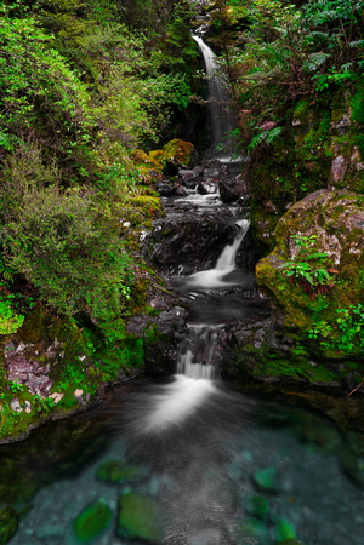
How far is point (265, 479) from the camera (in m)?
3.410
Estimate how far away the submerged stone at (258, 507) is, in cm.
312.3
